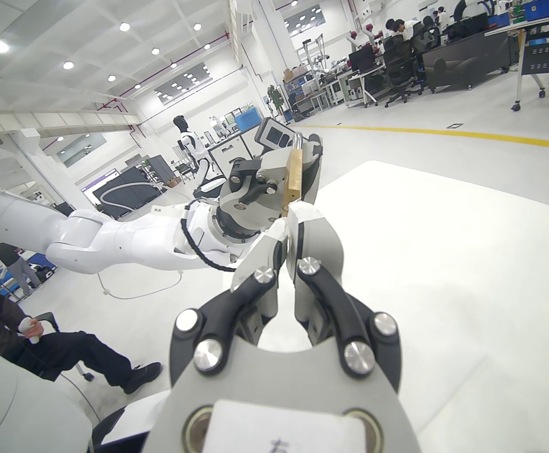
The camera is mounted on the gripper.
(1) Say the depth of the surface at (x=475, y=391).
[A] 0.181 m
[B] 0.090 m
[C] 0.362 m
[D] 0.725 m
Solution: [A]
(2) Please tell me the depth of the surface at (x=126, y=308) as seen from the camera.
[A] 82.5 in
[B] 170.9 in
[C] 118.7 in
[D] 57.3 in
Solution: [A]
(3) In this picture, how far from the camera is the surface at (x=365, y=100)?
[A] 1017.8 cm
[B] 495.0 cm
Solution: [B]
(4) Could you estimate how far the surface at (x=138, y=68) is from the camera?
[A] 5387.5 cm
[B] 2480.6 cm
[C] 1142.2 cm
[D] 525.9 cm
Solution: [D]
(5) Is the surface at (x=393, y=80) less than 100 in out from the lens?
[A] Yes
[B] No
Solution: [B]
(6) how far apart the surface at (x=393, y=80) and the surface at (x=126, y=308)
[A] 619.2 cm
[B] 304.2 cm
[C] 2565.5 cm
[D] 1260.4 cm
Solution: [A]
